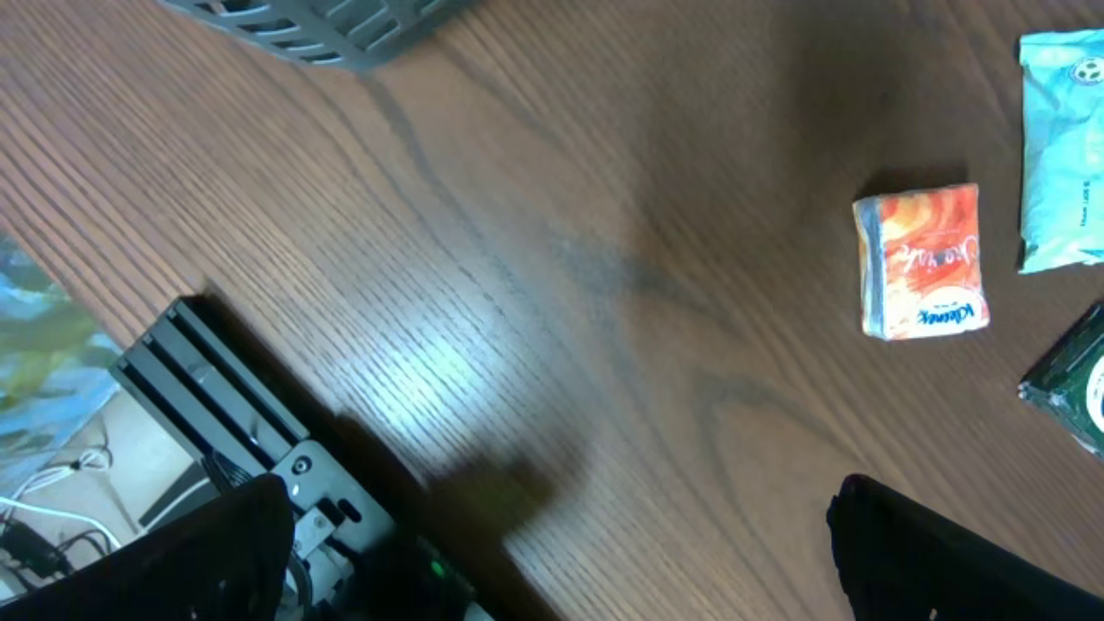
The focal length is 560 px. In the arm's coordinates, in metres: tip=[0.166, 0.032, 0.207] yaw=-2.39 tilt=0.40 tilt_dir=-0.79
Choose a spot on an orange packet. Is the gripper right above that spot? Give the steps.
Orange packet: pixel (918, 225)
Spot straight below the gripper: (559, 351)
Error right in the image ≈ 0.173 m
Error up in the image ≈ 0.068 m
Image right, in the arm's axes = (cos(yaw), sin(yaw)) = (cos(-2.39), sin(-2.39)) = (-0.731, -0.683)
Image up, in the arm's axes = (-sin(yaw), cos(yaw)) = (0.683, -0.731)
Move = error right · image right + error up · image up = 0.173 · (-0.731, -0.683) + 0.068 · (0.683, -0.731) = (-0.080, -0.168) m
Target = tip + move = (0.166, 0.032) + (-0.080, -0.168) = (0.086, -0.136) m
Distance to move = √((-0.080)² + (-0.168)²) = 0.186 m
Lined up (within 0.02 m)? 0.186 ≥ 0.02, so no
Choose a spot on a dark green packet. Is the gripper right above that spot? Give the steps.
Dark green packet: pixel (1063, 380)
Spot straight below the gripper: (559, 351)
Error right in the image ≈ 0.261 m
Error up in the image ≈ -0.010 m
Image right, in the arm's axes = (cos(yaw), sin(yaw)) = (cos(-2.39), sin(-2.39)) = (-0.731, -0.683)
Image up, in the arm's axes = (-sin(yaw), cos(yaw)) = (0.683, -0.731)
Move = error right · image right + error up · image up = 0.261 · (-0.731, -0.683) + (-0.010) · (0.683, -0.731) = (-0.198, -0.171) m
Target = tip + move = (0.166, 0.032) + (-0.198, -0.171) = (-0.032, -0.139) m
Distance to move = √((-0.198)² + (-0.171)²) = 0.262 m
Lined up (within 0.02 m)? 0.262 ≥ 0.02, so no
